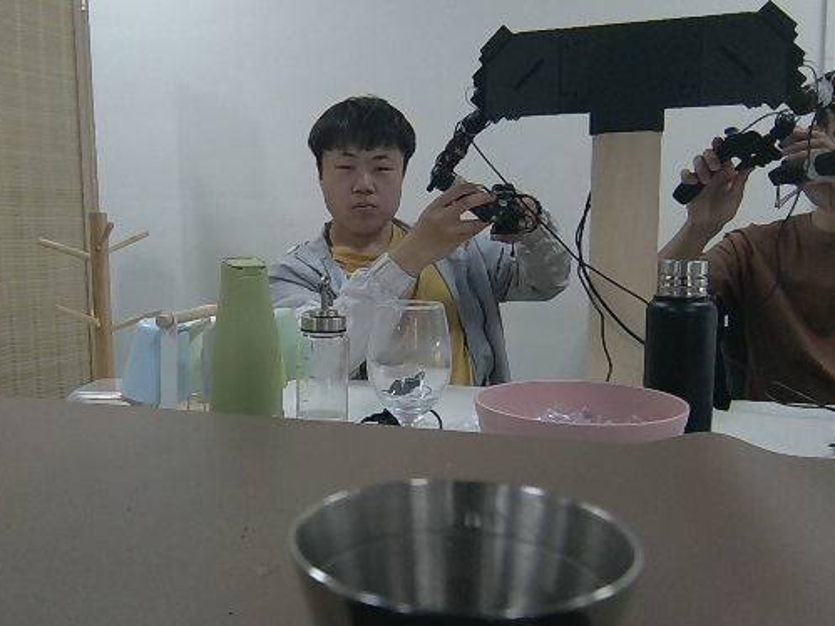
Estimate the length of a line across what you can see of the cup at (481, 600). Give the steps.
Actual span ≈ 3.8 cm
Opposite edges: (307, 600), (623, 600)
Span in the image = 623 − 307 = 316 px
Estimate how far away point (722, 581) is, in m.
0.35
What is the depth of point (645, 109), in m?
1.09
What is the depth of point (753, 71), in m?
1.03
